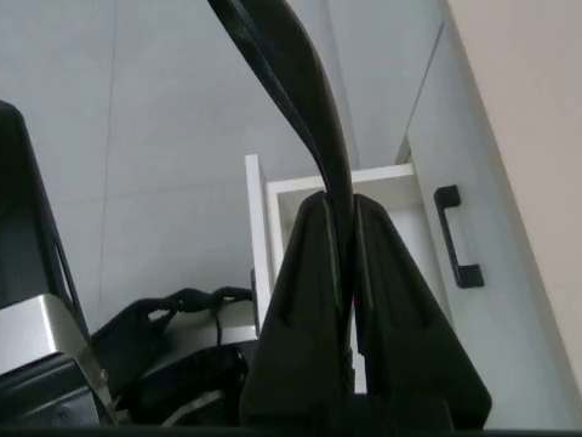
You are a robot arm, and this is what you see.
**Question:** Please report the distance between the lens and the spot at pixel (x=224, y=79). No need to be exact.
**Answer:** Somewhere near 129 centimetres.

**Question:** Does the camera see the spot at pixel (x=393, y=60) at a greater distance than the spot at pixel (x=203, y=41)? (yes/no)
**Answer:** no

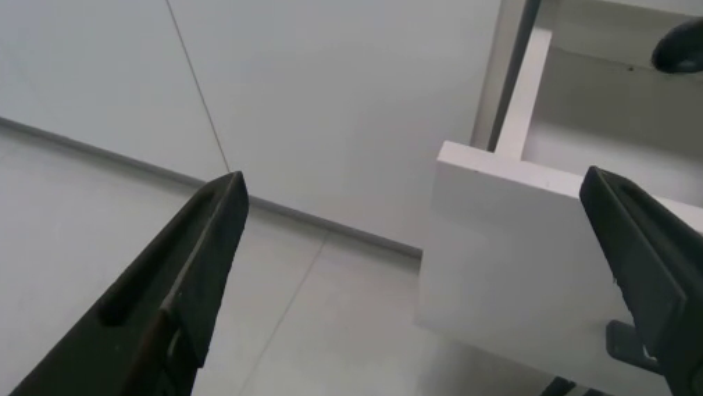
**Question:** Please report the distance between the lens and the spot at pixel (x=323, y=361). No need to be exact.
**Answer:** Somewhere near 70 centimetres.

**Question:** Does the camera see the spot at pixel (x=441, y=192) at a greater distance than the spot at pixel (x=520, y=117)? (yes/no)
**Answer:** no

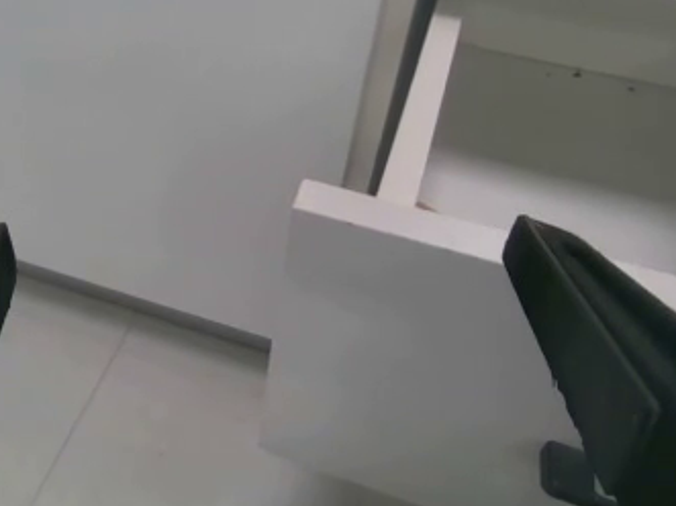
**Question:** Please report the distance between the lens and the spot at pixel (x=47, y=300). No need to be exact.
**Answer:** Somewhere near 81 centimetres.

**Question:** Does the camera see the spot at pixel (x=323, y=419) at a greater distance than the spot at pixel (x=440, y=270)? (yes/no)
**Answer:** yes

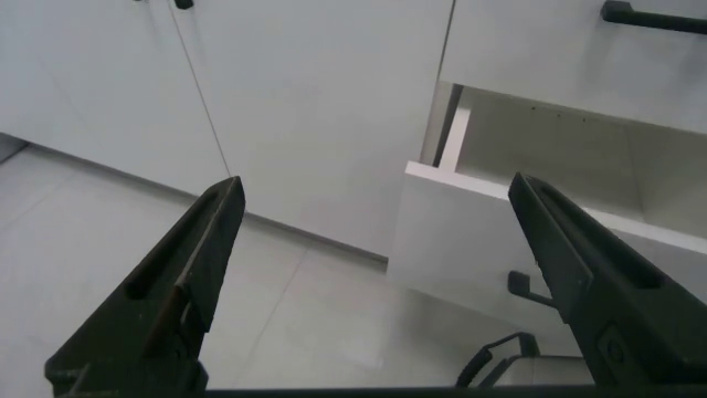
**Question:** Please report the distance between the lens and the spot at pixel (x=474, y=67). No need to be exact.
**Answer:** Somewhere near 42 centimetres.

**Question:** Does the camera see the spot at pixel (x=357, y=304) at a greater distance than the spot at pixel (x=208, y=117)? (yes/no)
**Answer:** yes

